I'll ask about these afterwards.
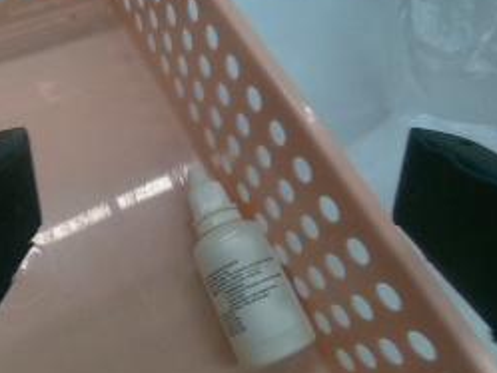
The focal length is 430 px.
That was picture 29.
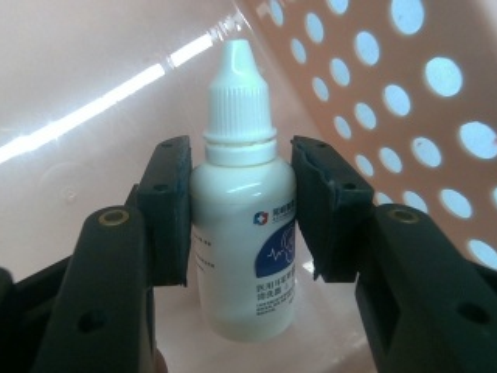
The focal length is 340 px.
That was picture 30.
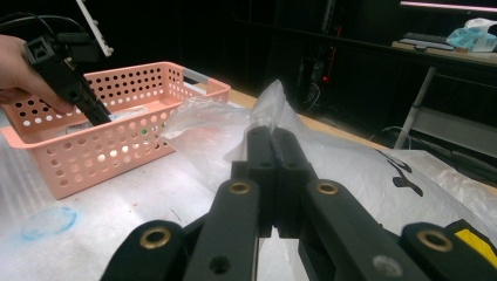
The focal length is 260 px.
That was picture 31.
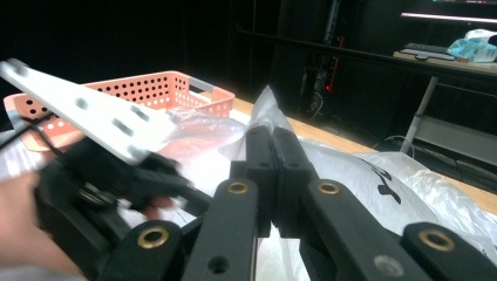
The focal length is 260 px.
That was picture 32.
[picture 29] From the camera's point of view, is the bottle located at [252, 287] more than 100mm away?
yes
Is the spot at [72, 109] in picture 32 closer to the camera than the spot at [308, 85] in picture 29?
yes
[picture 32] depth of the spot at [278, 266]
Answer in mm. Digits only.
246
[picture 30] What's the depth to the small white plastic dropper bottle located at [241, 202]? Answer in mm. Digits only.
86
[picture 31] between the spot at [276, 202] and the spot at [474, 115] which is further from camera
spot at [474, 115]
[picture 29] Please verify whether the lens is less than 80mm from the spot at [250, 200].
no
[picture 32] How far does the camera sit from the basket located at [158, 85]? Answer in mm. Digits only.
551
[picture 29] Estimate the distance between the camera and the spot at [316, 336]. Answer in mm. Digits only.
177
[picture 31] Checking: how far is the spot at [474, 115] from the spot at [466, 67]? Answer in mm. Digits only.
768
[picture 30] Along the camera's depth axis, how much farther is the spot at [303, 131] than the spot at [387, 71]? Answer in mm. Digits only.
50
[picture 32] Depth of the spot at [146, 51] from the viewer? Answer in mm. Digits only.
1049
